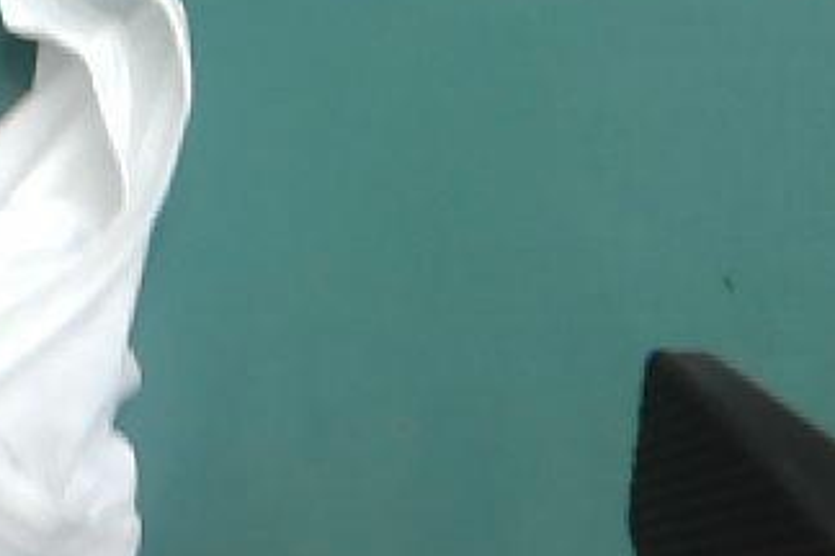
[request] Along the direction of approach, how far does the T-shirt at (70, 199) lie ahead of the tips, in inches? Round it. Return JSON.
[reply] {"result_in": 8}
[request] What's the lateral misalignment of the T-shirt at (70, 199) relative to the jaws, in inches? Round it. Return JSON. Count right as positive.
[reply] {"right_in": -2}
